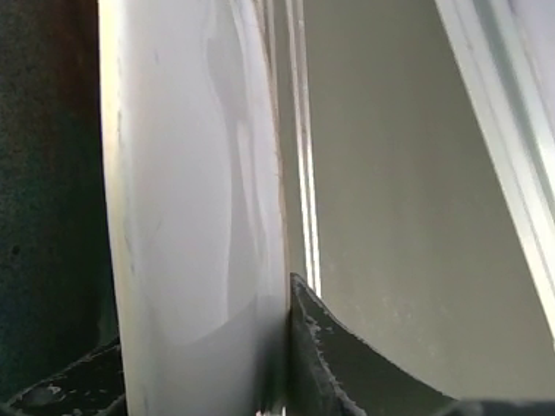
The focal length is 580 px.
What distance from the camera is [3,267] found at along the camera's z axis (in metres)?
0.095

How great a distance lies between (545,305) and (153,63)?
27.2cm

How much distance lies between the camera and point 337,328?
106 mm

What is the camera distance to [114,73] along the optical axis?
7.4 cm

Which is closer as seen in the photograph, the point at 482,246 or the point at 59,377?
the point at 59,377

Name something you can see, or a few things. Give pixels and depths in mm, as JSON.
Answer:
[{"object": "pale plate", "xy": [182, 144], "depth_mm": 83}]

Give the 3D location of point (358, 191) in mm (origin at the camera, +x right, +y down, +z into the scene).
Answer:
(39, -8, 282)

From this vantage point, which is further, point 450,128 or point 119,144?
point 450,128

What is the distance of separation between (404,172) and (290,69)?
2.93 inches

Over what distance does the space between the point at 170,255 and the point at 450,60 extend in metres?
0.233

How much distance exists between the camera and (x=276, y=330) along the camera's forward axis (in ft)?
0.390

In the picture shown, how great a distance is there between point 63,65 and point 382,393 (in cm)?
9.3

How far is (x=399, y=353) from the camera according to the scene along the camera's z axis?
29.1cm

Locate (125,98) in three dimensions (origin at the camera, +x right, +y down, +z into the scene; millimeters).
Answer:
(-20, -14, 74)

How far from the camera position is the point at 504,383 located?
29.3 centimetres

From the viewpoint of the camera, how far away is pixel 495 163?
283 mm

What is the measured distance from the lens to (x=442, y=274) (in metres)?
0.288

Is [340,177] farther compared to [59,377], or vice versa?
[340,177]
